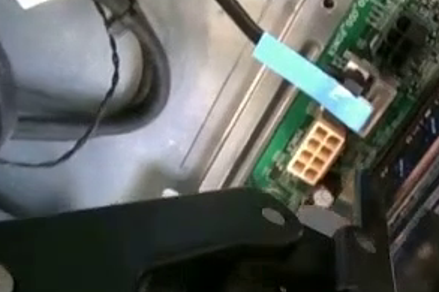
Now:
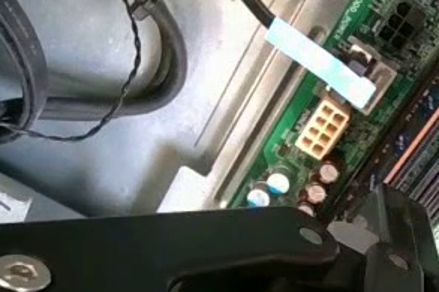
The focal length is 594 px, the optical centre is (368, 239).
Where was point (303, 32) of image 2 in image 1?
[294, 48]
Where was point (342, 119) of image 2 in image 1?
[337, 141]
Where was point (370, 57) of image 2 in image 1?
[367, 75]
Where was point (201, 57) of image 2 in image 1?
[186, 74]
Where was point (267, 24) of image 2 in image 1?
[255, 40]
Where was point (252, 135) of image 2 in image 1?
[242, 155]
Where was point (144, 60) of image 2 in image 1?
[123, 77]
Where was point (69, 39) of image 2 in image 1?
[43, 55]
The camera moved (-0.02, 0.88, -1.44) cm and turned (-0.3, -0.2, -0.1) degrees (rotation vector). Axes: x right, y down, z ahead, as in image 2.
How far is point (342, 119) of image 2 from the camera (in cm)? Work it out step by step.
In image 1: (337, 141)
Lens distortion: small
With the camera's turn undone = (337, 141) rotated by (0.3, 0.2, 0.1) degrees = (339, 138)
Disparity in y = 138 - 119 = 19 px
Pixels from centre = 138 - 239 = -101 px
Depth = (focal length * move down - pixels from centre * move ahead) / disparity = (594 * 0.88 - (-101) * (-1.44)) / 19 = (522.72 - 145.44) / 19 = 377.28 / 19 = 19.9 cm
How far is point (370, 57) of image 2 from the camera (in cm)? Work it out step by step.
In image 1: (367, 75)
Lens distortion: small
With the camera's turn undone = (367, 75) rotated by (0.3, 0.2, 0.1) degrees = (369, 72)
Disparity in y = 72 - 57 = 15 px
Pixels from centre = 72 - 239 = -167 px
Depth = (focal length * move down - pixels from centre * move ahead) / disparity = (594 * 0.88 - (-167) * (-1.44)) / 15 = (522.72 - 240.48) / 15 = 282.24 / 15 = 18.8 cm
